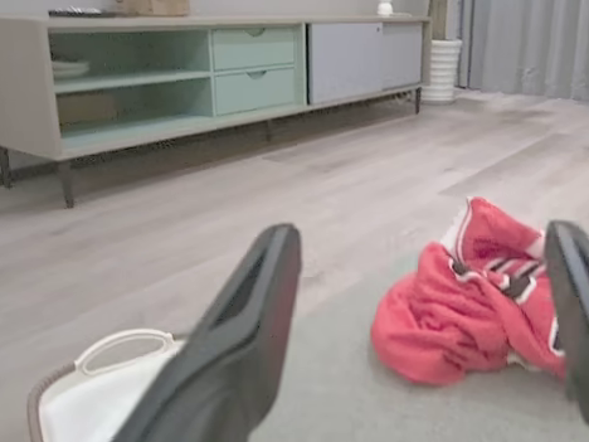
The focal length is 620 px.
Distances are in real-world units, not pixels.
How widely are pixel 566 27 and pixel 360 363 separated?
377.9 cm

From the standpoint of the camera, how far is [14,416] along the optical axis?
100.7 cm

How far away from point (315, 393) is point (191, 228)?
4.490 ft

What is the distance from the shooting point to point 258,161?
230.5 cm

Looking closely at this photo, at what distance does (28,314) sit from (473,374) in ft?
3.696

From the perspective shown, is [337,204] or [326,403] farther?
[337,204]

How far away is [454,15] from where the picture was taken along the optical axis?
12.779 ft

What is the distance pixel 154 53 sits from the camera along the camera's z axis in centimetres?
220.5

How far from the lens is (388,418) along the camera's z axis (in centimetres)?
33.5

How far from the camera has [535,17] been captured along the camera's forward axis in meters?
3.654

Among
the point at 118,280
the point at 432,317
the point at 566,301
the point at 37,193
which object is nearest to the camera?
the point at 566,301

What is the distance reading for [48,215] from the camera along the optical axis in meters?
1.835

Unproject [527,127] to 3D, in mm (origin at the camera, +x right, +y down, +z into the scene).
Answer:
(1117, -449, 2807)

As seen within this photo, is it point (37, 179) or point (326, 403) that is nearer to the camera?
point (326, 403)

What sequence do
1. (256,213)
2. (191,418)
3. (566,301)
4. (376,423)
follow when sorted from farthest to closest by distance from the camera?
(256,213) > (376,423) > (566,301) > (191,418)

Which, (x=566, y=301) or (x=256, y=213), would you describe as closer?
(x=566, y=301)

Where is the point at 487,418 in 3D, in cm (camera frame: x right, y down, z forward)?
(10.3, 10.6, 32.0)

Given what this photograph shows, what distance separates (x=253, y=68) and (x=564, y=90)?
2323mm

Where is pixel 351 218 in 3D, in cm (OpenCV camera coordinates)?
(16.4, -0.8, 173.9)

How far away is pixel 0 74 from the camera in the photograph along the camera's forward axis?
72.50 inches

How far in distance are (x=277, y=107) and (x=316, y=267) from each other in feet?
3.569

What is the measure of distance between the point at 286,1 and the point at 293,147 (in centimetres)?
73.4

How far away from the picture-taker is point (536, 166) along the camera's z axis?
2.158 meters
